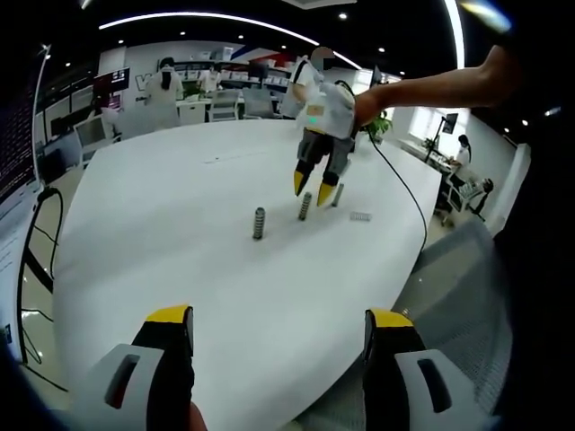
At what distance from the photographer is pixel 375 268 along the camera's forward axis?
0.978ft

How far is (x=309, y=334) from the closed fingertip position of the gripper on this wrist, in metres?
0.12

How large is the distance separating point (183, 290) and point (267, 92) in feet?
8.78

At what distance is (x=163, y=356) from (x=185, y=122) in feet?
10.15

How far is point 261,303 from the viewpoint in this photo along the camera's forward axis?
0.736 feet

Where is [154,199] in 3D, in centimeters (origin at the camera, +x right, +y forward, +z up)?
(-27.9, 34.5, 5.2)

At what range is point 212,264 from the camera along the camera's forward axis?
0.839 feet

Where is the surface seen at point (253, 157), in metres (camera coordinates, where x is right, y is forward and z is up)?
(-0.094, 0.585, 0.213)

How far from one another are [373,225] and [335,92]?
0.30 m

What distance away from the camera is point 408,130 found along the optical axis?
395.7 cm

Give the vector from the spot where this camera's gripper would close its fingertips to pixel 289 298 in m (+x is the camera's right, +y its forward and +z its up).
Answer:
(0.005, 0.120, -0.040)

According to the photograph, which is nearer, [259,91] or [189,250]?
[189,250]

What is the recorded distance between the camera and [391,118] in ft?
13.75

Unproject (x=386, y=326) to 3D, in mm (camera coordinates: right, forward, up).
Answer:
(55, 78, -54)

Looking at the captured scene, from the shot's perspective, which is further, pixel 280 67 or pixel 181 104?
pixel 280 67

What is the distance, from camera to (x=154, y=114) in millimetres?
879

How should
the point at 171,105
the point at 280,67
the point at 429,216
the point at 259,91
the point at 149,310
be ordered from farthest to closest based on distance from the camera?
the point at 280,67 > the point at 259,91 > the point at 171,105 > the point at 429,216 > the point at 149,310

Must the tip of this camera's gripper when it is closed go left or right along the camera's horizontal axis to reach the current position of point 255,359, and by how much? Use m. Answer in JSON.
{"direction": "left", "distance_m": 0.033}

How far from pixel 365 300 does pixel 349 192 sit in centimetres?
33.2

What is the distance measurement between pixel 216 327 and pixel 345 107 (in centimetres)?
30.9

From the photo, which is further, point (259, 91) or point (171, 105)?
point (259, 91)

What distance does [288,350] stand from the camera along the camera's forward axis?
7.10 inches

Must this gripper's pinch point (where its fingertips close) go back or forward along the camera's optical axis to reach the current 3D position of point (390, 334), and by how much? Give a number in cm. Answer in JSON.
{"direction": "back", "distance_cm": 4.4}

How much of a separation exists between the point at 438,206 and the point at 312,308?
351.6 cm

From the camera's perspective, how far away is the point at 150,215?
12.08 inches

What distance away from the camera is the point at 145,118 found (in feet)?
2.70

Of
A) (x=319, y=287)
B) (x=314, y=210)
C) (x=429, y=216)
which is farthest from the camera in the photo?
(x=429, y=216)
